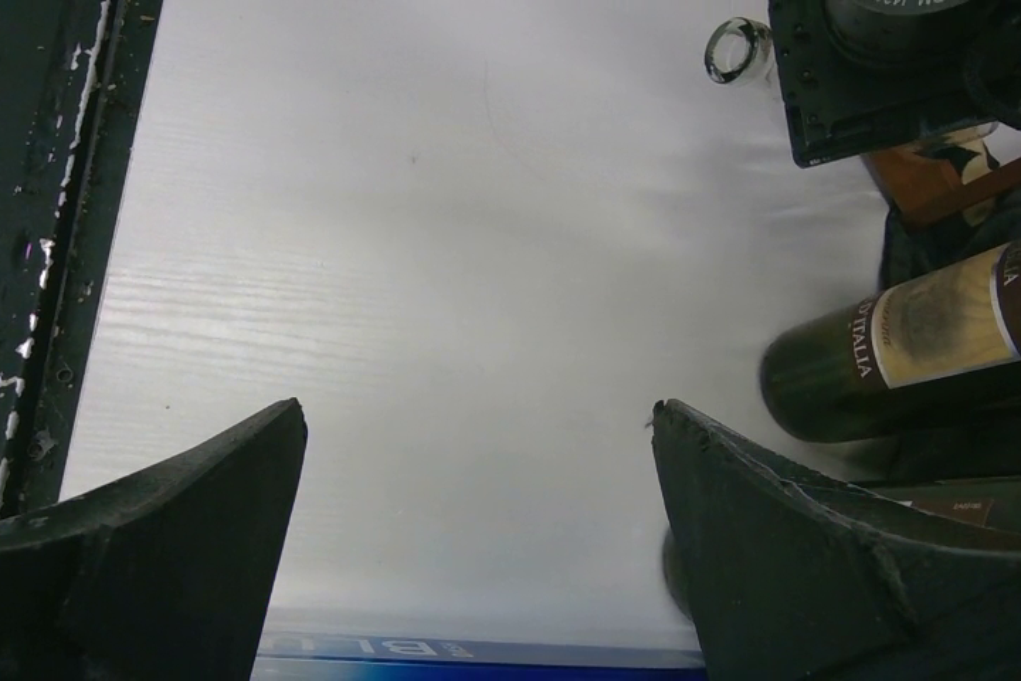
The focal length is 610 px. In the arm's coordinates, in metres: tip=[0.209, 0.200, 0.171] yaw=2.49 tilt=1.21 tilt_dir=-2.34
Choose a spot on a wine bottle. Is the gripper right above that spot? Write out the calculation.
Wine bottle: at (956, 348)
Where the gripper would land: (376, 471)
Offset right in the image ~ 0.227 m
Offset up in the image ~ 0.047 m
Image right, in the arm's axes = (cos(yaw), sin(yaw)) = (cos(2.49), sin(2.49)) = (-0.795, 0.606)
Image up, in the arm's axes = (-sin(yaw), cos(yaw)) = (-0.606, -0.795)
Move = offset right * image right + offset up * image up = 0.227 * (-0.795, 0.606) + 0.047 * (-0.606, -0.795) = (-0.209, 0.100) m
Target = tip + move = (0.209, 0.200) + (-0.209, 0.100) = (0.000, 0.300) m
Distance to move = sqrt((-0.209)**2 + 0.100**2) = 0.232 m
Lined up (within 0.02 m)? 0.232 >= 0.02, so no
